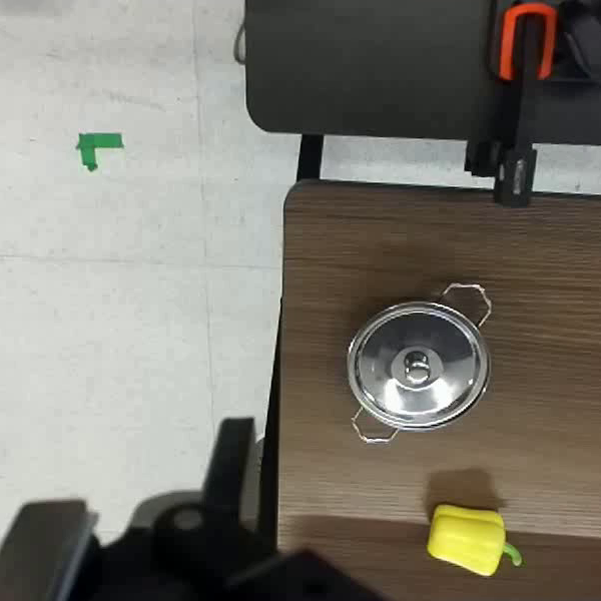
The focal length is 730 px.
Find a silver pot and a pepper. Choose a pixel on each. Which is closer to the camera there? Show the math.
Silver pot: at (417, 349), depth ≈ 51.6 cm
Pepper: at (466, 537), depth ≈ 59.7 cm
Compare the depths: 51.6 < 59.7
Closer: silver pot
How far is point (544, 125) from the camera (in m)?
0.462
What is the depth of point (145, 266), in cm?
131.2
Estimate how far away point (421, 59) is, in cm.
45.3
